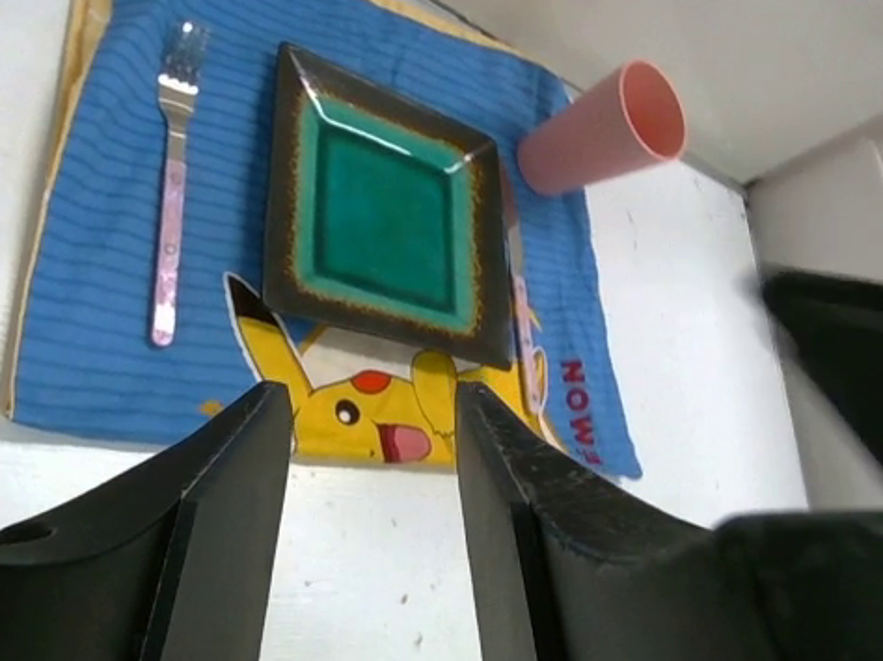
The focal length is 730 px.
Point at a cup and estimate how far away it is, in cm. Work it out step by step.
Location: (621, 127)
Edge pixels: (516, 151), (679, 103)
Size in pixels = sqrt((679 - 516)^2 + (151 - 103)^2) = 170 px
Actual size ≈ 14.1 cm
Distance from the camera = focal length * actual size / size in pixels = 730 * 14.1 / 170 = 60.5 cm
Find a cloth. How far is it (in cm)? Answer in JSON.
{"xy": [86, 377], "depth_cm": 36.9}
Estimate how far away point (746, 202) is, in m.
0.969
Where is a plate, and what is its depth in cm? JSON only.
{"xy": [384, 196], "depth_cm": 53.8}
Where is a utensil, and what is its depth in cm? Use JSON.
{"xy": [190, 38], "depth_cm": 46.4}
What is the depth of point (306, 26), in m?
0.535
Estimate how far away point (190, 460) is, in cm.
9.9
